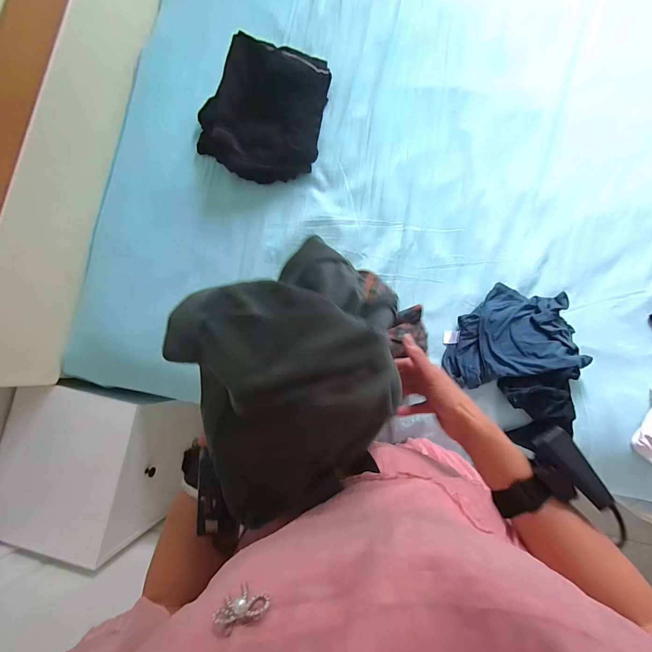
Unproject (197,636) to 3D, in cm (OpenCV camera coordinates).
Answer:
(-5.3, 12.9, 13.7)

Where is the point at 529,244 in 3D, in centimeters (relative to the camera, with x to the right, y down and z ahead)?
(46.0, -18.5, 74.6)

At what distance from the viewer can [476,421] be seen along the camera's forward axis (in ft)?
1.15

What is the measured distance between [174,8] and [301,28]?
0.36m

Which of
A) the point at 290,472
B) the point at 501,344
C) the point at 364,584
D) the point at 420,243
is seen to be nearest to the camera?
the point at 364,584

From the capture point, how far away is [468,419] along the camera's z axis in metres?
0.35

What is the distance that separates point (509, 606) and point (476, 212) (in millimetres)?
784

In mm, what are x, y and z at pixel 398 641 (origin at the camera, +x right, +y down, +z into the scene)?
(29, 124, 130)

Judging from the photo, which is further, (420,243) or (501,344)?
(420,243)

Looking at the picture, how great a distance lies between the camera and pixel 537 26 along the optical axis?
0.81 m

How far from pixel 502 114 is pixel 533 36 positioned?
0.22m

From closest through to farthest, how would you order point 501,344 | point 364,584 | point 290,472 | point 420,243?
1. point 364,584
2. point 290,472
3. point 501,344
4. point 420,243

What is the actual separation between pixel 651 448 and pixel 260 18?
137.1 cm

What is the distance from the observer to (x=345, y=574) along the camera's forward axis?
15.3 cm

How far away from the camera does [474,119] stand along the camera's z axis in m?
0.81

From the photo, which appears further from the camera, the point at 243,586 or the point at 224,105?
the point at 224,105

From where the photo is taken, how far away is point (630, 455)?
681mm

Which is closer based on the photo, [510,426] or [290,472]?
[290,472]

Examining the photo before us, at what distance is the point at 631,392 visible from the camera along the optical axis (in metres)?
0.68

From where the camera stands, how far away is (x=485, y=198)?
76.9 centimetres

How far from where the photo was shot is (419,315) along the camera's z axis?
2.431 ft

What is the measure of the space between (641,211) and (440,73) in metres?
0.56

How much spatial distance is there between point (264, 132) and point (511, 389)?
0.80 meters
